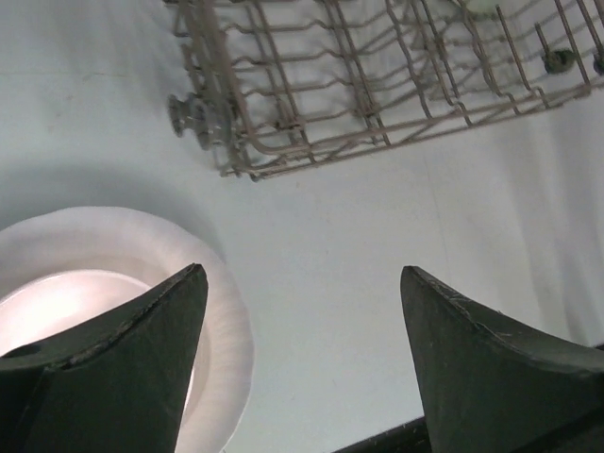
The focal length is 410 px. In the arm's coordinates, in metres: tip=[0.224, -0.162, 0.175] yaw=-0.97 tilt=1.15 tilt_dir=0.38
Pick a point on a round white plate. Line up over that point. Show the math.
Round white plate: at (105, 252)
Where the gripper would land: (202, 295)
Gap right in the image ≈ -0.067 m
Gap up in the image ≈ 0.023 m
Image right, in the arm's axes = (cos(yaw), sin(yaw)) = (cos(-0.97), sin(-0.97)) = (0.565, -0.825)
Image up, in the arm's axes = (-sin(yaw), cos(yaw)) = (0.825, 0.565)
Move = gap right × image right + gap up × image up = -0.067 × (0.565, -0.825) + 0.023 × (0.825, 0.565) = (-0.019, 0.068) m
Target = tip + move = (0.224, -0.162) + (-0.019, 0.068) = (0.205, -0.094) m
Length of the move = √((-0.019)² + 0.068²) = 0.071 m
Lined up before the move (within 0.02 m)? 0.071 ≥ 0.02, so no
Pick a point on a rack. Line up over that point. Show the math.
Rack: at (332, 80)
Where the gripper would land: (202, 295)
Gap right in the image ≈ 0.109 m
Gap up in the image ≈ 0.200 m
Image right, in the arm's axes = (cos(yaw), sin(yaw)) = (cos(-0.97), sin(-0.97)) = (0.565, -0.825)
Image up, in the arm's axes = (-sin(yaw), cos(yaw)) = (0.825, 0.565)
Move = gap right × image right + gap up × image up = 0.109 × (0.565, -0.825) + 0.200 × (0.825, 0.565) = (0.227, 0.023) m
Target = tip + move = (0.224, -0.162) + (0.227, 0.023) = (0.451, -0.139) m
Length of the move = √(0.227² + 0.023²) = 0.228 m
Lined up before the move (within 0.02 m)? 0.228 ≥ 0.02, so no
